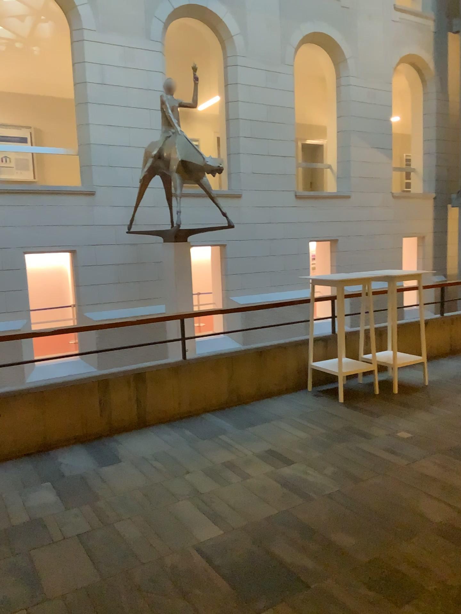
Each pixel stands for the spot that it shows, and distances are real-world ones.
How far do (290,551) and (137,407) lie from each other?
2202mm

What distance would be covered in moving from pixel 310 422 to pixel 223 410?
878 mm

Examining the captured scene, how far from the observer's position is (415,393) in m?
5.00

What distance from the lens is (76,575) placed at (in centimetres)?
241

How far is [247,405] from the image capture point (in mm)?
4965

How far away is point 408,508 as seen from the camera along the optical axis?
9.46 feet

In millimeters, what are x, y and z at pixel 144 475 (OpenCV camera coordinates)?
(-574, 1175, 3428)

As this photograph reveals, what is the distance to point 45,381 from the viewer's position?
13.5 feet

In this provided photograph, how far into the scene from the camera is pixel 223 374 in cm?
488

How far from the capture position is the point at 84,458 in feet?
12.3

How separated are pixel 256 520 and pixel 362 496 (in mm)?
675

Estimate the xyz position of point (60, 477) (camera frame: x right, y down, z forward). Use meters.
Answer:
(-1.14, 1.20, 3.44)

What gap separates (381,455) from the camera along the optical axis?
141 inches

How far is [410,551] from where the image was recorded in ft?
8.20

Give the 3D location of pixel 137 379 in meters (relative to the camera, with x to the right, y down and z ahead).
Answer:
(-0.80, 0.68, 4.42)

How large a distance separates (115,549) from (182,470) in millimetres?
916

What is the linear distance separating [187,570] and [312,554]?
0.61 metres
